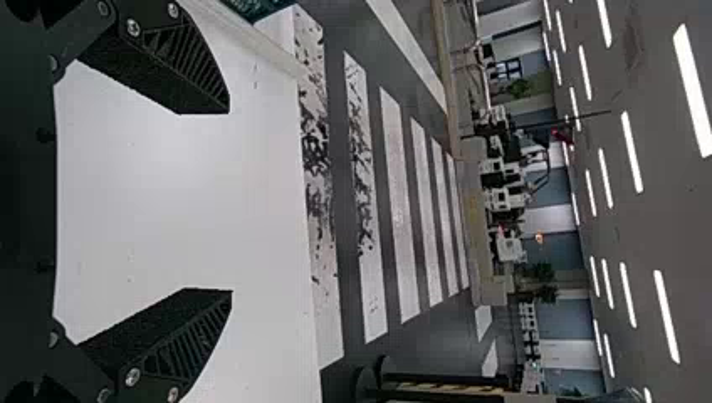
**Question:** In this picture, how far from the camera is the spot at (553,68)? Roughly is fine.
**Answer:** The spot at (553,68) sits about 1287 cm away.

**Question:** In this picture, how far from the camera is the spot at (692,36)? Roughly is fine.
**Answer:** The spot at (692,36) sits about 328 cm away.

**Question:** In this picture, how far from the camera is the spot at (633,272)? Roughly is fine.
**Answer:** The spot at (633,272) sits about 650 cm away.

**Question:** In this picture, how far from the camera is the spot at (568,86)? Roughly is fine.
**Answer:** The spot at (568,86) sits about 1013 cm away.

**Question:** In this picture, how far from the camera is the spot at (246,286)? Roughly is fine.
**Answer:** The spot at (246,286) sits about 60 cm away.

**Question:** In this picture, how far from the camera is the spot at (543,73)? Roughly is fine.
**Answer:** The spot at (543,73) sits about 1345 cm away.

